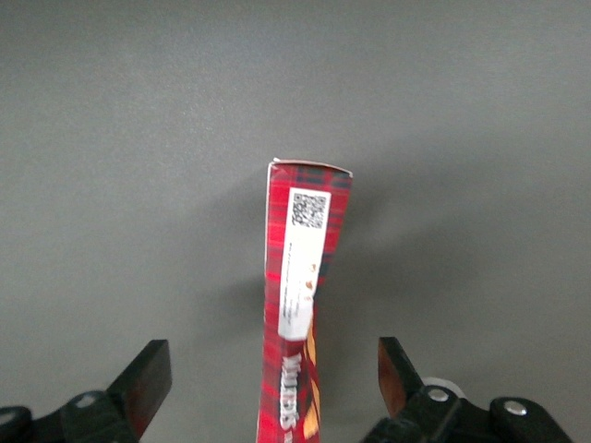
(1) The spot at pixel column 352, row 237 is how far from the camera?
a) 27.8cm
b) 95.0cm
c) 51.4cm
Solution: a
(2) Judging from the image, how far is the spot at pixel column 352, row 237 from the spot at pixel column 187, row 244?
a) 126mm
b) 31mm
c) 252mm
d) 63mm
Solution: a
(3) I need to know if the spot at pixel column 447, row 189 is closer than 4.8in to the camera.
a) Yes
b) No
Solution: b
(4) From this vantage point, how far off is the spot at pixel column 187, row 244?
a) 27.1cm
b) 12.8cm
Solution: a
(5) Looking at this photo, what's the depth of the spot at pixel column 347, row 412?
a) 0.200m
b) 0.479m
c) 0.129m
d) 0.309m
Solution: d
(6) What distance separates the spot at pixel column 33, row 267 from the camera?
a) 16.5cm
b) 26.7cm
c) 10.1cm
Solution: b
